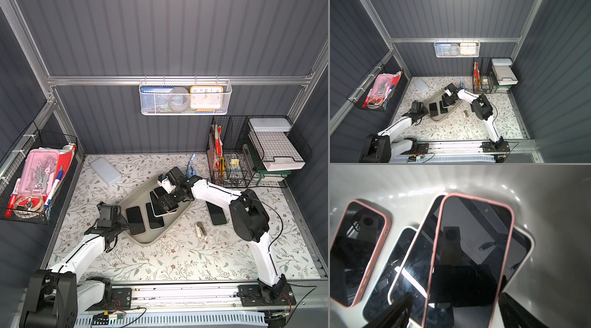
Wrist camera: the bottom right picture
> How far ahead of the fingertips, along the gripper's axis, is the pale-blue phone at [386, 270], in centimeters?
about 3.9 centimeters
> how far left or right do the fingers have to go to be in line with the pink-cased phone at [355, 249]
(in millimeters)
156 millimeters to the left
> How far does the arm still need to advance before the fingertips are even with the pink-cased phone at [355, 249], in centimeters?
about 5.7 centimeters
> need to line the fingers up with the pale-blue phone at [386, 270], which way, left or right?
left
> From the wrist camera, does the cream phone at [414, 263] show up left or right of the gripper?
left
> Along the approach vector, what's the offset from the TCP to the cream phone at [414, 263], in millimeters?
about 32 millimeters
